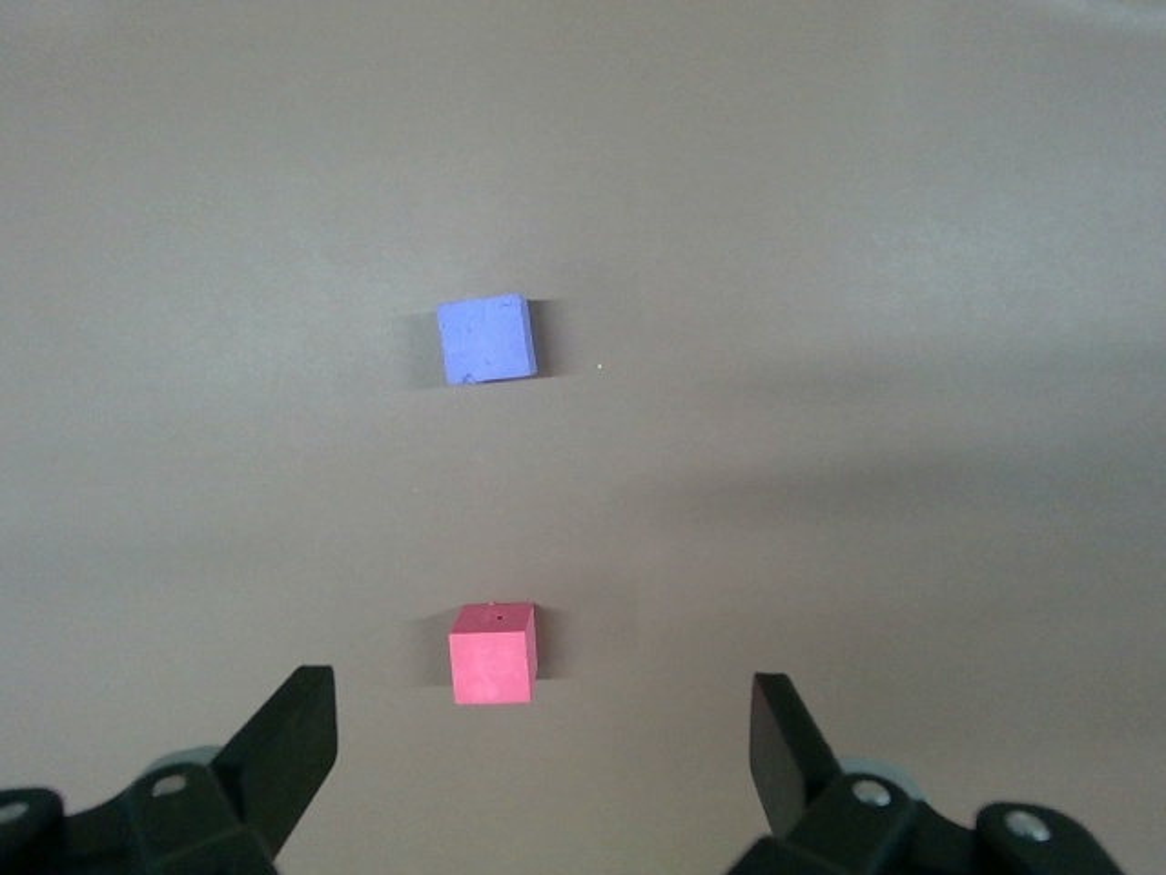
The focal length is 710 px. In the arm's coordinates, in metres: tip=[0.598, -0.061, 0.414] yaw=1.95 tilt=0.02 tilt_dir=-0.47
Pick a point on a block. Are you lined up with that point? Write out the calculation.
Block: at (492, 637)
Spot straight below the gripper: (585, 468)
Offset right in the image ~ -0.072 m
Offset up in the image ~ -0.122 m
Image right, in the arm's axes = (cos(yaw), sin(yaw)) = (cos(1.95), sin(1.95)) = (-0.370, 0.929)
Image up, in the arm's axes = (-sin(yaw), cos(yaw)) = (-0.929, -0.370)
Move = offset right * image right + offset up * image up = -0.072 * (-0.370, 0.929) + (-0.122) * (-0.929, -0.370) = (0.140, -0.022) m
Target = tip + move = (0.598, -0.061) + (0.140, -0.022) = (0.738, -0.083) m
Length of the move = sqrt(0.140**2 + (-0.022)**2) = 0.142 m
Lined up (within 0.02 m)? 0.142 >= 0.02, so no
